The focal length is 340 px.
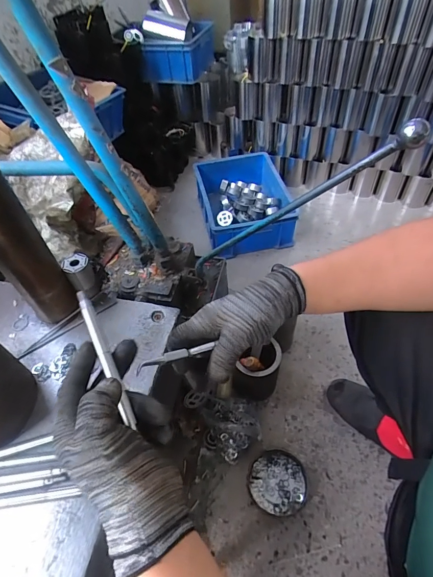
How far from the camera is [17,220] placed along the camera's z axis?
402 mm

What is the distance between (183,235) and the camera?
1.350 meters

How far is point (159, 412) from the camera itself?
0.942 feet

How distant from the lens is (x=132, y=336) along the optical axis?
496 mm

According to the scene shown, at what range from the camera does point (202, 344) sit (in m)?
0.378

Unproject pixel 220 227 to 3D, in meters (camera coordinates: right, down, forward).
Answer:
(0.014, -0.196, 1.098)

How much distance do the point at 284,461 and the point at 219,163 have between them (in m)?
1.057

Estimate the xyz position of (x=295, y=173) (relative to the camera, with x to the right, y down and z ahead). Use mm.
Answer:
(330, -479, 1431)

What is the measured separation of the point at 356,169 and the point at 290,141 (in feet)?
3.252

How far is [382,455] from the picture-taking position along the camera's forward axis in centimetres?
76.9

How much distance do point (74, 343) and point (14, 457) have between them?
15.5 cm

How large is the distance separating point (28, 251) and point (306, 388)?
2.342 ft

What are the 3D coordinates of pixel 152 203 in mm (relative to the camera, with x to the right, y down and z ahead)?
(-260, -344, 1388)

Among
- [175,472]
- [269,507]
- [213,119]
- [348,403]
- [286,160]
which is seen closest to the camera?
[175,472]

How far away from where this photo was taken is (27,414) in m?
0.423

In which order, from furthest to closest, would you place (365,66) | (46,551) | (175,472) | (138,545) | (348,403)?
(365,66), (348,403), (46,551), (175,472), (138,545)

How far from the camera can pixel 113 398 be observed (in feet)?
0.879

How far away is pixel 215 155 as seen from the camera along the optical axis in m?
1.668

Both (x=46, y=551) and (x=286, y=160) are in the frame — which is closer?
(x=46, y=551)

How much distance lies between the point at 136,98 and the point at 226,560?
1500 millimetres

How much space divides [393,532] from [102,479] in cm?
36.9

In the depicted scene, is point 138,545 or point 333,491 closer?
point 138,545
